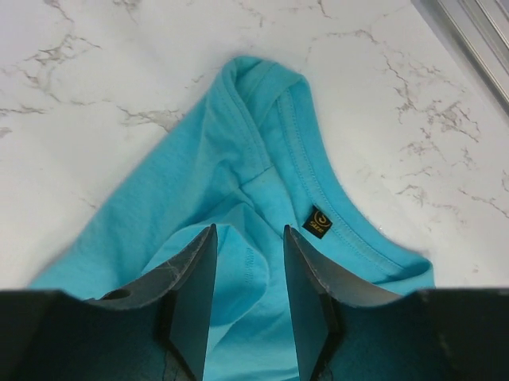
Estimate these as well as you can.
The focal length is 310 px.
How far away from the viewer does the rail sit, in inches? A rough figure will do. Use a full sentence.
The image puts the rail at a depth of 8 inches.

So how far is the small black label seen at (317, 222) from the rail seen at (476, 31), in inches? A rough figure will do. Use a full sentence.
The estimated distance from the rail to the small black label is 6 inches.

